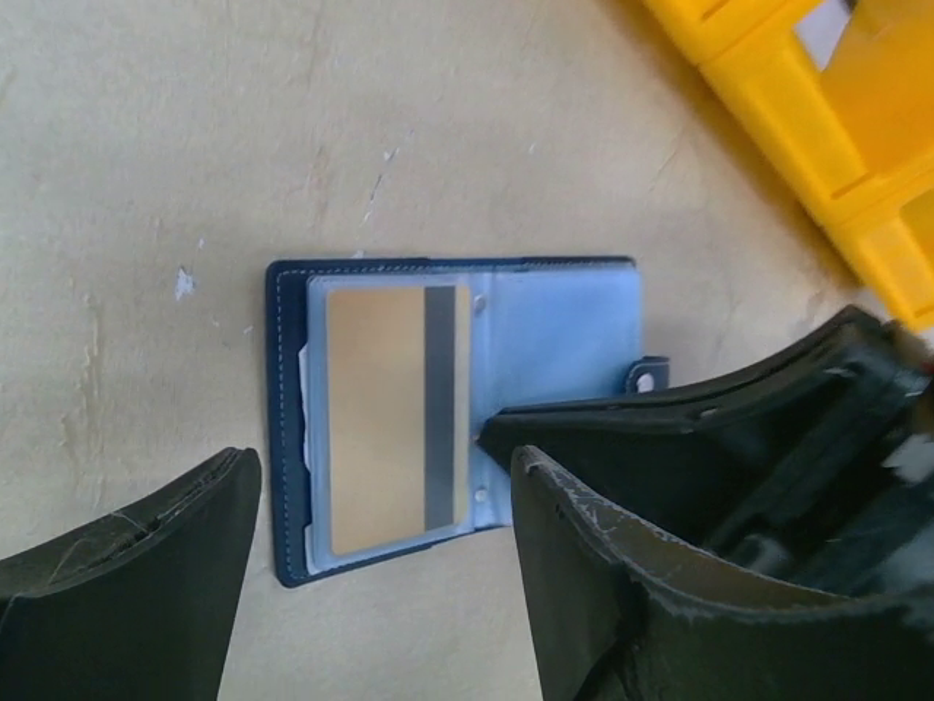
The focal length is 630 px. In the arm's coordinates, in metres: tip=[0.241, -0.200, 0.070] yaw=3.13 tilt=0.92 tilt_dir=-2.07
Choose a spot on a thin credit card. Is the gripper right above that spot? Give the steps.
Thin credit card: pixel (399, 327)
Where the gripper would land: (295, 428)
Offset right in the image: about 0.033 m
Offset up in the image: about 0.031 m
Image right, in the arm's axes = (cos(yaw), sin(yaw)) = (cos(3.13), sin(3.13)) = (-1.000, 0.012)
Image up, in the arm's axes = (-sin(yaw), cos(yaw)) = (-0.012, -1.000)
Move = offset right * image right + offset up * image up = 0.033 * (-1.000, 0.012) + 0.031 * (-0.012, -1.000) = (-0.033, -0.031) m
Goal = tip + move = (0.241, -0.200) + (-0.033, -0.031) = (0.208, -0.231) m
Length of the move = sqrt((-0.033)^2 + (-0.031)^2) = 0.045 m
Lined up (within 0.02 m)? 0.045 >= 0.02, so no
